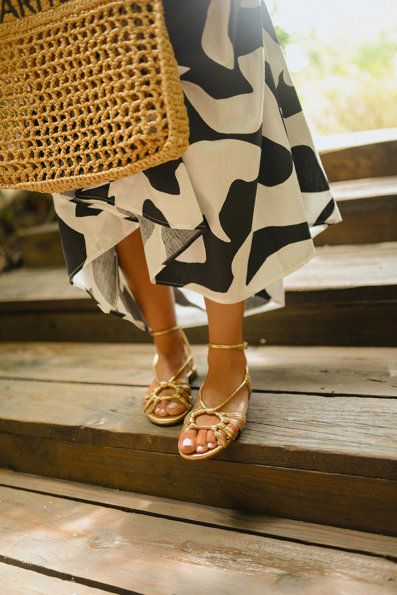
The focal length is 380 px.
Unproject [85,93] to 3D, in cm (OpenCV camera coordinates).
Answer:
(-15, -27, 50)

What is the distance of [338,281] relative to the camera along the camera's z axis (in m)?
0.99

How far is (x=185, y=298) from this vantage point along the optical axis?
1018 mm

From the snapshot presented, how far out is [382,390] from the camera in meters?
0.75

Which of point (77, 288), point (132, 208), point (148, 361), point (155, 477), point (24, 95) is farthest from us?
point (77, 288)

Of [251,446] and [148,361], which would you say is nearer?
[251,446]

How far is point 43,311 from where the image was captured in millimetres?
1365

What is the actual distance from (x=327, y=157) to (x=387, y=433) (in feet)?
3.73

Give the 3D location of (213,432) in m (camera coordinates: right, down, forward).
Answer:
(0.03, 0.23, 0.66)

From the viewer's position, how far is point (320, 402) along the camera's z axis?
0.75 metres

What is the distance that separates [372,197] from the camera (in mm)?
1183

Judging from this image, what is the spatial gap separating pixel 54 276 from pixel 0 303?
0.84ft

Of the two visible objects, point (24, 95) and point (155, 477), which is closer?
point (24, 95)

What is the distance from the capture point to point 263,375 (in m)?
0.89

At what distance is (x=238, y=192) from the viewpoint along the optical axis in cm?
61

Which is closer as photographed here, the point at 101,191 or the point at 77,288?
the point at 101,191

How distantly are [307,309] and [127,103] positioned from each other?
2.29ft

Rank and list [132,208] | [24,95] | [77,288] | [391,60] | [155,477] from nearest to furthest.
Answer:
1. [24,95]
2. [132,208]
3. [155,477]
4. [77,288]
5. [391,60]

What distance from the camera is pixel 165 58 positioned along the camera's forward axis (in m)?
0.45

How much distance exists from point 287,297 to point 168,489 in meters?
0.54

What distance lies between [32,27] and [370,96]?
3043 millimetres

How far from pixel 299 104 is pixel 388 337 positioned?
1.91ft

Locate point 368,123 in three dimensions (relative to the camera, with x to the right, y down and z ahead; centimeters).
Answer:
(127, -130, 284)
